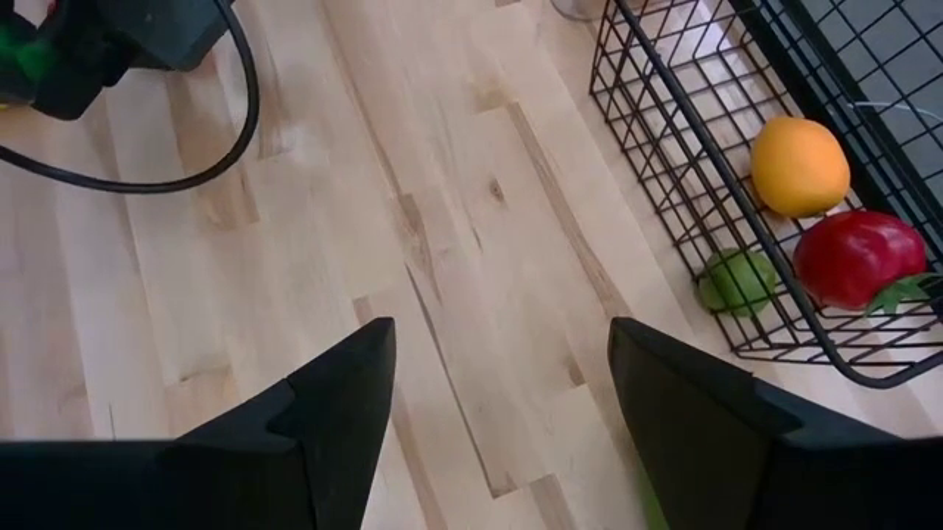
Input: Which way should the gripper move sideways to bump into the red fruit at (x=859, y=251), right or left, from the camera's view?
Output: right
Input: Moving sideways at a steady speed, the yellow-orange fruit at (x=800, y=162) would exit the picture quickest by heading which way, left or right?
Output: right
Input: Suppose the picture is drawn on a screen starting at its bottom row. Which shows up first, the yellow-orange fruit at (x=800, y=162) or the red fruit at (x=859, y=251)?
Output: the red fruit
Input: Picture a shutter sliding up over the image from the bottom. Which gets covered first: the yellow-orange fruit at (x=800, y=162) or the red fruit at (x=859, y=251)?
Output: the red fruit
